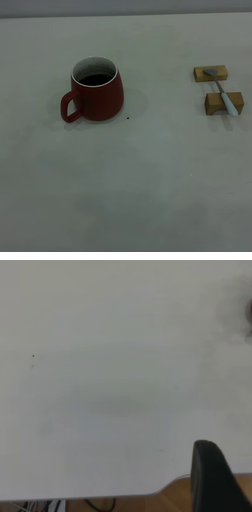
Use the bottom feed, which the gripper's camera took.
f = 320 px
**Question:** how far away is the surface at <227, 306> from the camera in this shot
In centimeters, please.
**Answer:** Roughly 59.7 cm from the viewpoint.

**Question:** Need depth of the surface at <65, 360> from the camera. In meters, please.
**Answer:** I'd estimate 0.547 m.

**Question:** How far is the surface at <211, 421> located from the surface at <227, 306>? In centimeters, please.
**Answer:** Just about 22.9 cm.

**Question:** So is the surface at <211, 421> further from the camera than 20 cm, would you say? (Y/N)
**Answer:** Y

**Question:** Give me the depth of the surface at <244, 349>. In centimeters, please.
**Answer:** The surface at <244, 349> sits about 55.8 cm away.

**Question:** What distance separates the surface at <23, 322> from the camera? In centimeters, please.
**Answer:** Maybe 58.0 cm.

